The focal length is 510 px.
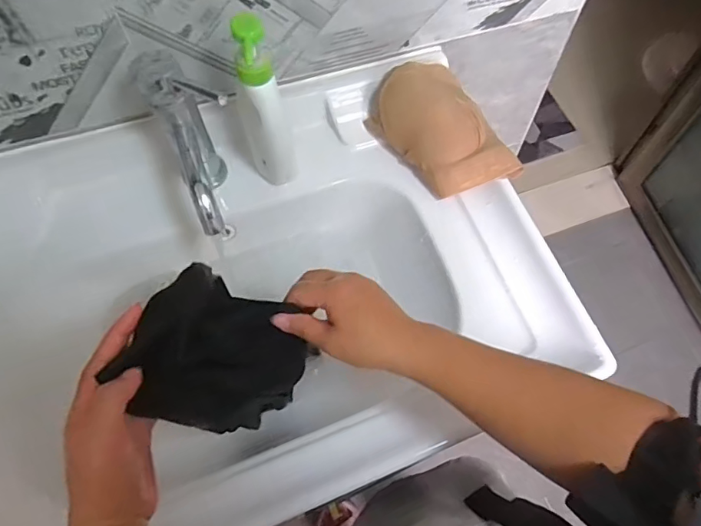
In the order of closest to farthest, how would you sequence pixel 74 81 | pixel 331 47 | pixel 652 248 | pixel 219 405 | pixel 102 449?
pixel 102 449, pixel 219 405, pixel 74 81, pixel 331 47, pixel 652 248

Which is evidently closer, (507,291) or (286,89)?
(507,291)

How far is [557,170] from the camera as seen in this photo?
1.70m

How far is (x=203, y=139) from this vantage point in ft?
1.98

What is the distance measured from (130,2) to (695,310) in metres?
1.57

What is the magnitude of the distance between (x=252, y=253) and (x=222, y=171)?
4.81 inches

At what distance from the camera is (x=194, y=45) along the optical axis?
574mm

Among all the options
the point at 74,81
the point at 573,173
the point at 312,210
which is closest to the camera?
the point at 74,81

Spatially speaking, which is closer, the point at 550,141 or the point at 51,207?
the point at 51,207

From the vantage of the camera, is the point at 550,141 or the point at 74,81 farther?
the point at 550,141

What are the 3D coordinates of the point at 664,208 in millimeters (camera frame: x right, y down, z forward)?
(934, -163, 1411)

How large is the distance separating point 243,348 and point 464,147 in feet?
1.22

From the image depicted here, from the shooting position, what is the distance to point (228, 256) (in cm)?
72.5

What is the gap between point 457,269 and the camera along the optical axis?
0.60 metres

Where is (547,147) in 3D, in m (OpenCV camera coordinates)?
(0.689, -0.403, 1.691)

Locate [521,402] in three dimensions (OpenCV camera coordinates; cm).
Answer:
(12.4, 10.0, 35.1)

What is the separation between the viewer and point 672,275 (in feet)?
4.75

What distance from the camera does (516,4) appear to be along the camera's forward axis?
0.68m

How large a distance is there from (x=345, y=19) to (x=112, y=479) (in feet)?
1.74

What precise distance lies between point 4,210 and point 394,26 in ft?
1.66

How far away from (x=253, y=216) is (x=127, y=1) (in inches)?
11.36

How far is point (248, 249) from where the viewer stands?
72.4cm

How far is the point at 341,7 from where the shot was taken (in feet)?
1.95
